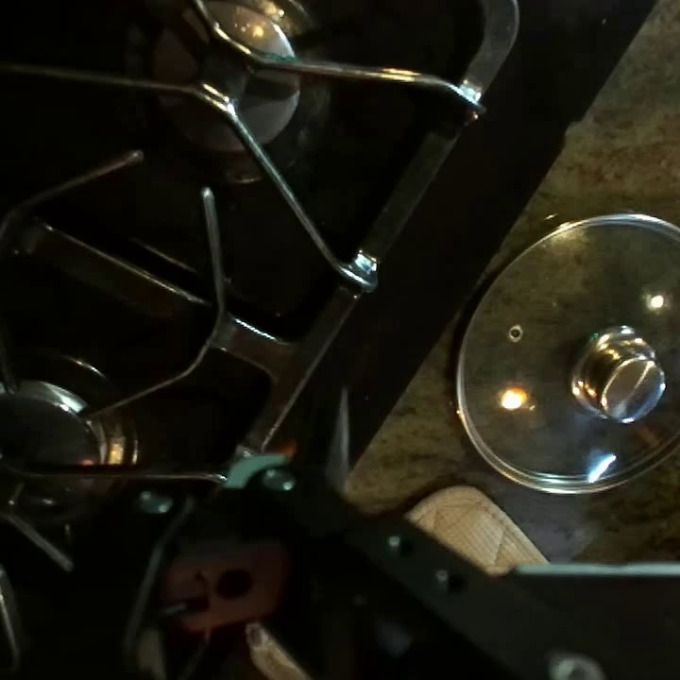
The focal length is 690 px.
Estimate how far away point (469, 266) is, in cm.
41.7
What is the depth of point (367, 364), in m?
0.427
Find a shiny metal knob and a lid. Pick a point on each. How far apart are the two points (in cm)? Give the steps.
Shiny metal knob: at (617, 379), depth ~ 40.8 cm
Lid: at (601, 336), depth ~ 43.4 cm
Difference across the image ~ 2.5 cm
Depth difference = 43.4 - 40.8 = 2.6 cm
Straight-line distance = sqrt(difference across the image**2 + depth difference**2) = sqrt(2.5**2 + 2.6**2) = 3.6 cm
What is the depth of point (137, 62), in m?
0.329
